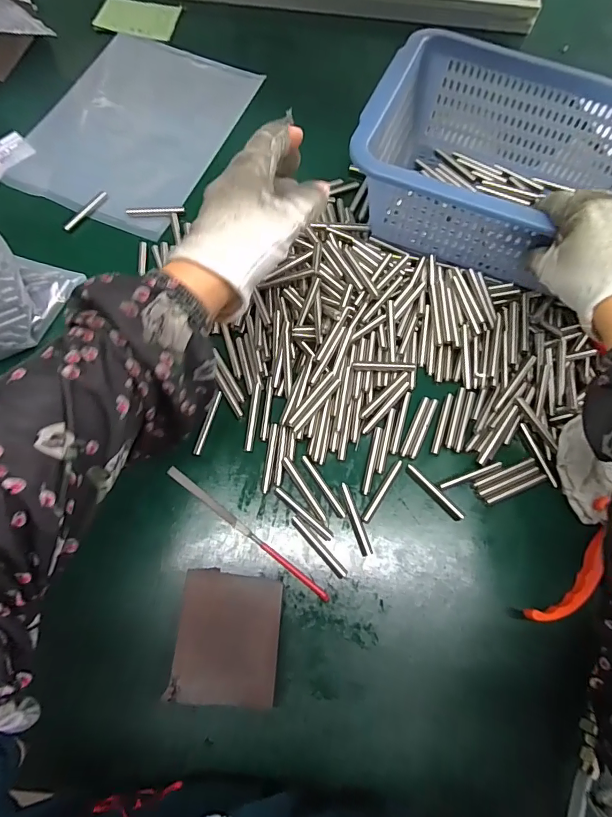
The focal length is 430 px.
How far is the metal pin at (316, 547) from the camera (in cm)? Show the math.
Endpoints: (292, 517), (346, 577)
True size ≈ 6.3 cm
Size in the image = √((346 − 292)² + (577 − 517)²) = 81 px
Distance from the camera = focal length × true size / size in the image = 430 × 6.3 / 81 = 33.4 cm
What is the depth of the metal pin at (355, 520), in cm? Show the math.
Endpoints: (342, 483), (368, 556)
True size ≈ 6.2 cm
Size in the image = √((368 − 342)² + (556 − 483)²) = 77 px
Distance from the camera = focal length × true size / size in the image = 430 × 6.2 / 77 = 34.6 cm
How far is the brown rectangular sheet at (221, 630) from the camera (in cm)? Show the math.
Endpoints: (216, 569), (216, 705)
True size ≈ 9.5 cm
Size in the image = 705 − 569 = 136 px
Distance from the camera = focal length × true size / size in the image = 430 × 9.5 / 136 = 30.0 cm
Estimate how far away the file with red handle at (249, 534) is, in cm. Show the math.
Endpoints: (168, 469), (329, 599)
True size ≈ 16.2 cm
Size in the image = √((329 − 168)² + (599 − 469)²) = 207 px
Distance from the camera = focal length × true size / size in the image = 430 × 16.2 / 207 = 33.7 cm
